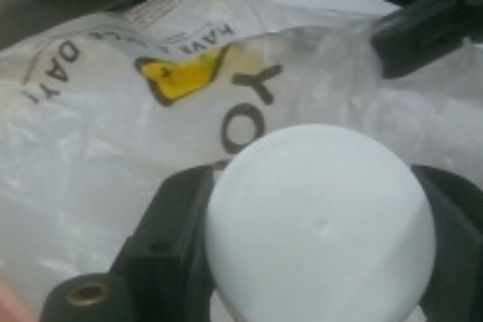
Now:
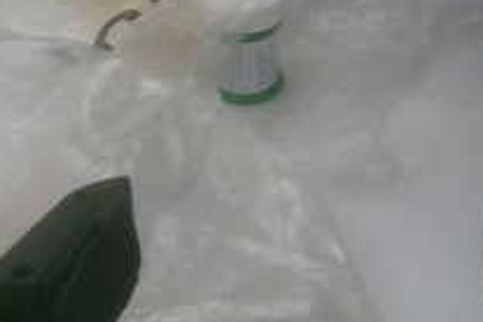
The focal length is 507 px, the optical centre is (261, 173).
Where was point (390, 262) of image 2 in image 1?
out of view
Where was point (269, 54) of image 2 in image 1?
hidden
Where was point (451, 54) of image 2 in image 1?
out of view
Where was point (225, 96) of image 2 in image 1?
hidden
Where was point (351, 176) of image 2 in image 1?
out of view
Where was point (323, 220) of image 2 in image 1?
out of view
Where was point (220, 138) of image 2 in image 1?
hidden
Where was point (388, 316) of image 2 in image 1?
out of view
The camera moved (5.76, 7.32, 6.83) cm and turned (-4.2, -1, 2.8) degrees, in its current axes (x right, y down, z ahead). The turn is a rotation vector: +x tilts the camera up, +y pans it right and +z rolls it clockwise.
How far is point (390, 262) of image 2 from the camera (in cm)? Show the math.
Match in image 1: out of view, so can't triangulate
Depth by eye ≈ 19.5 cm
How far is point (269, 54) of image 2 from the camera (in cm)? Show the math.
Match in image 1: hidden, so can't triangulate
Depth by eye ≈ 24.9 cm
